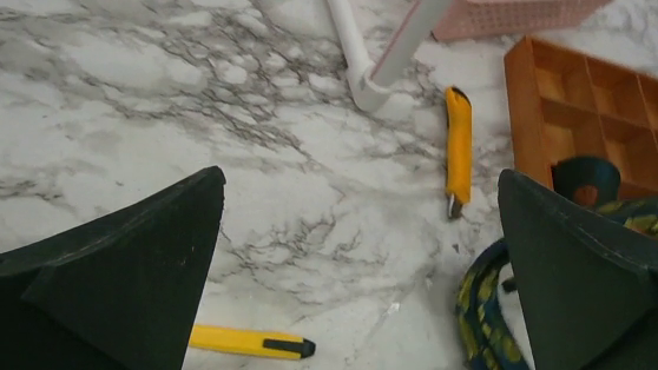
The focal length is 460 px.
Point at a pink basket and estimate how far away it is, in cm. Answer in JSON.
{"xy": [504, 12], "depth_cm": 54.6}
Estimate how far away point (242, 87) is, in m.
0.436
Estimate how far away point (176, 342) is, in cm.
11.5
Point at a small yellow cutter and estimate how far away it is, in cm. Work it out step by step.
Location: (456, 103)
Opposite edges: (458, 88), (459, 216)
Size in the image = √((459 − 458)² + (216 − 88)²) = 128 px
Real size ≈ 13.7 cm
Depth = focal length × real size / size in the image = 460 × 13.7 / 128 = 49.2 cm
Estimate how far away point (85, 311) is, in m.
0.080
